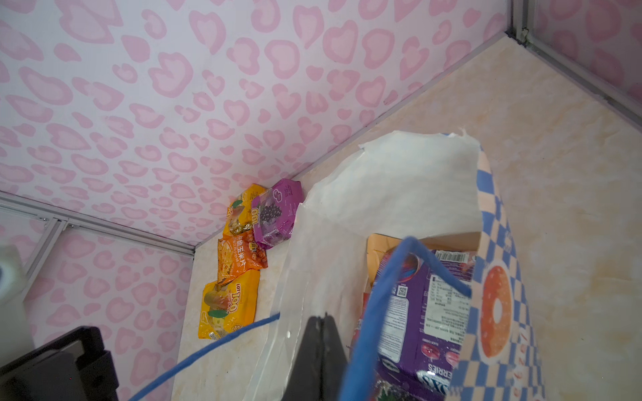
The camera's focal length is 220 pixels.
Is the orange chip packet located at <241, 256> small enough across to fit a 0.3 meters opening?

Yes

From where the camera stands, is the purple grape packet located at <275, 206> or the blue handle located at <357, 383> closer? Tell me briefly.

The blue handle is closer.

